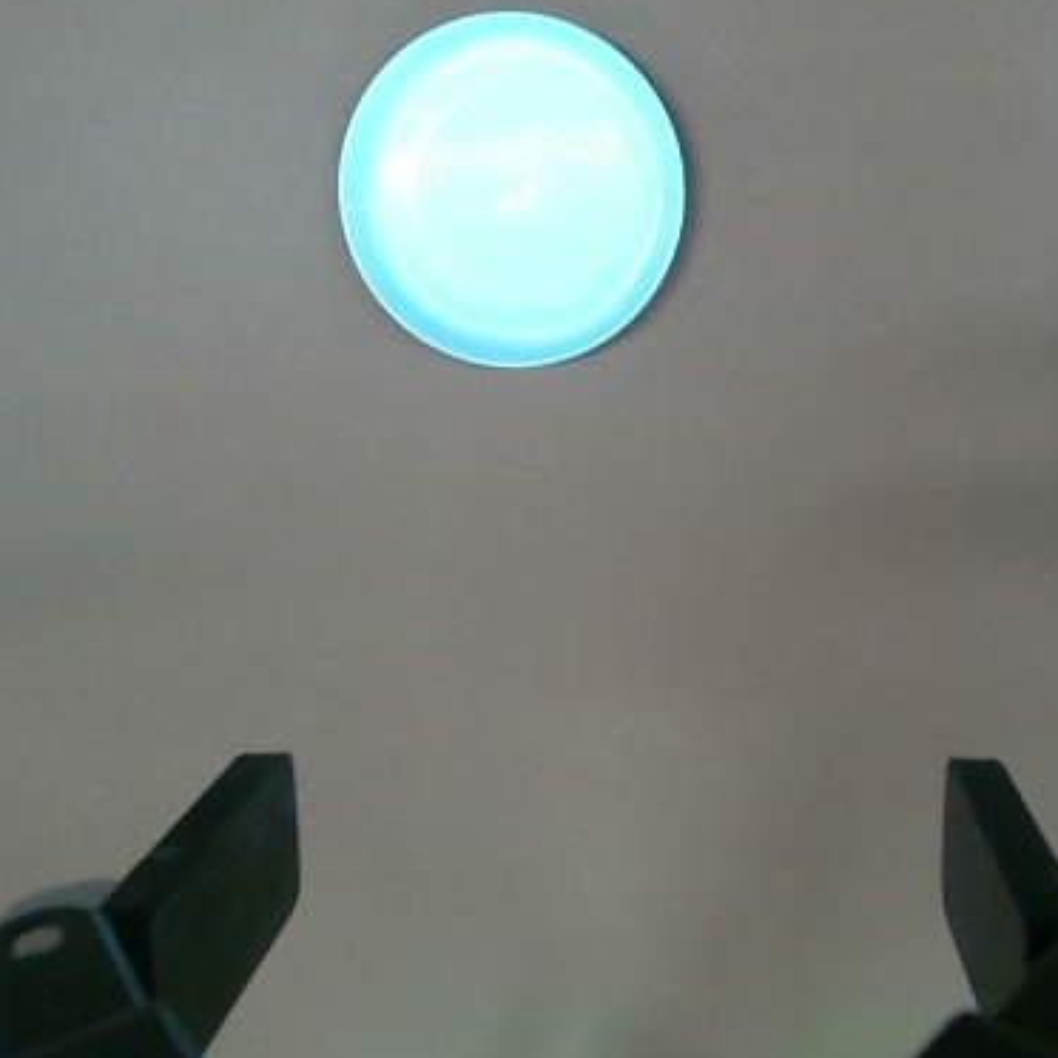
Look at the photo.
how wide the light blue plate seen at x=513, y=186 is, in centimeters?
18.4cm
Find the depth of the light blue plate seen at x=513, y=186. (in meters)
0.592m
